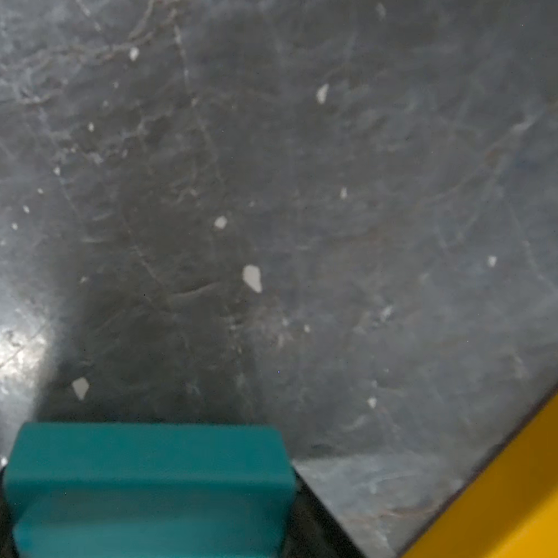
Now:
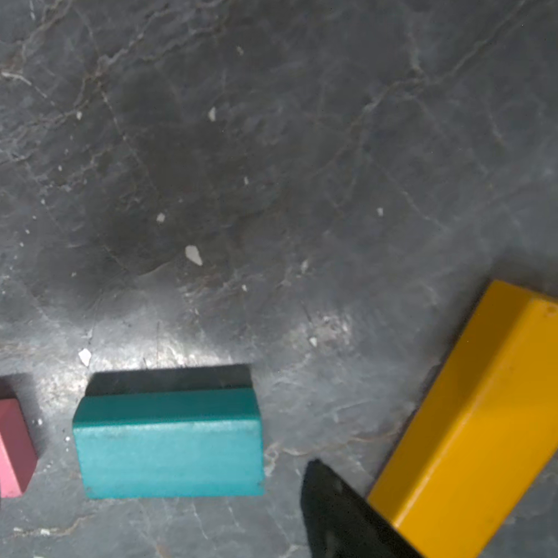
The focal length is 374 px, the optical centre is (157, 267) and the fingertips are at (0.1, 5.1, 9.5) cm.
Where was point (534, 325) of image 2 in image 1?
out of view
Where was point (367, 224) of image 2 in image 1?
[472, 274]
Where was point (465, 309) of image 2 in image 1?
[549, 387]
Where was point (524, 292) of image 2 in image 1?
out of view
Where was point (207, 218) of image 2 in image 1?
[281, 233]
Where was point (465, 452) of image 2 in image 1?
[526, 554]
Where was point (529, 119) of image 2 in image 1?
out of view
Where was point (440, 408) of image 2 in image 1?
[504, 498]
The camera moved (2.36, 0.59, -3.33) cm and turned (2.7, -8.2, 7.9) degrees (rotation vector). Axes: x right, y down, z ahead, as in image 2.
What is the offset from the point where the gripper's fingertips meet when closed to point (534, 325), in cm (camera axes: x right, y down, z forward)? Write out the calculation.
Same point in image 1: out of view, so can't triangulate
Depth by eye ≈ 9.7 cm
Right of the camera = (x − centre x) × depth ÷ focal length = (534 − 157) × 9.7 ÷ 374 = 9.8 cm
Down from the camera = (y − centre y) × depth ÷ focal length = (325 − 267) × 9.7 ÷ 374 = 1.5 cm
Offset = (right, down, depth) − fingertips = (9.8, 1.5, 9.7) − (0.1, 5.1, 9.5) = (9.7, -3.6, 0.2) cm
Between the fingers? no
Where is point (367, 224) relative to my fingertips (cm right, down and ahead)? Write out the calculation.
Same point in image 1: (472, 274)
Lens distortion: small
Corrected for the turn = (472, 274) rotated by (-2.7, 8.2, -7.9) degrees = (575, 240)
Disparity in x = 575 − 367 = 208 px
Pixels from centre = 575 − 157 = 418 px
Depth = (focal length × move right − pixels from centre × move ahead) ÷ disparity = (374 × 2.36 − 418 × (-3.33)) ÷ 208 = (882.64 − (-1391.94)) ÷ 208 = 2274.58 ÷ 208 = 10.9 cm
Right of the camera = (x − centre x) × depth ÷ focal length = (367 − 157) × 10.9 ÷ 374 = 6.1 cm
Down from the camera = (y − centre y) × depth ÷ focal length = (224 − 267) × 10.9 ÷ 374 = -1.3 cm
Offset = (right, down, depth) − fingertips = (6.1, -1.3, 10.9) − (0.1, 5.1, 9.5) = (6.0, -6.4, 1.4) cm
Between the fingers? no
